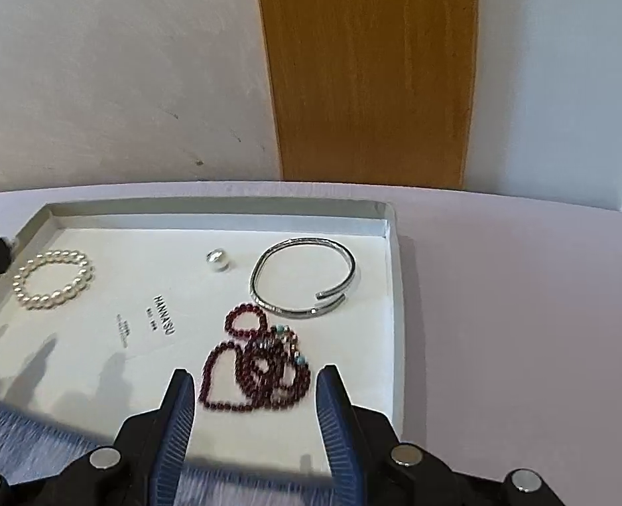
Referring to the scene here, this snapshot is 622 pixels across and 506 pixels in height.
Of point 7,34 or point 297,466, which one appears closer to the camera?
point 297,466

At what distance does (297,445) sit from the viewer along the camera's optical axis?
17.8 cm

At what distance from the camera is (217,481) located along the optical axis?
16.4cm

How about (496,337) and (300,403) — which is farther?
(496,337)

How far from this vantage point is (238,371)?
20.8 cm

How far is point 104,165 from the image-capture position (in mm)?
397

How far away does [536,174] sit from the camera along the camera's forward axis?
1.094 ft

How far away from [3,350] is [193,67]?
27.6 cm

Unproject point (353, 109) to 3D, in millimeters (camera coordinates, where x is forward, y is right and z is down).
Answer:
(315, 37, -115)

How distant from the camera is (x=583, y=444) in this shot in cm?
16.4

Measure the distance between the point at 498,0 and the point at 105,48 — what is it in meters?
0.339

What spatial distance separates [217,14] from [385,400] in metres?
0.304

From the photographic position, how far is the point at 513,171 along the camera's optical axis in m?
0.336

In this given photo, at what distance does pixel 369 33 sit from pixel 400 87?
0.161 feet

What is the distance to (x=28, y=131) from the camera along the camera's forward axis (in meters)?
0.372

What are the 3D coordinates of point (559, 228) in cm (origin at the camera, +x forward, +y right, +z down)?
(29.9, 21.2, -2.3)

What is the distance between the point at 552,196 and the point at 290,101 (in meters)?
0.260

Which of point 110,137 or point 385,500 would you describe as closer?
point 385,500

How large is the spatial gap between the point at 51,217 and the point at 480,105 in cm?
38.6

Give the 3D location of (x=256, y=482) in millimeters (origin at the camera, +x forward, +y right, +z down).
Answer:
(164, -22, 104)

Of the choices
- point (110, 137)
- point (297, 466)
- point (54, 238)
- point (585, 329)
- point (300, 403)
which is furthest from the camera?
point (110, 137)

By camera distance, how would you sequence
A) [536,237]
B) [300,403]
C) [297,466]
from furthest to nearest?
[536,237]
[300,403]
[297,466]

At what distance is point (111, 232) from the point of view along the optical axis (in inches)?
12.46
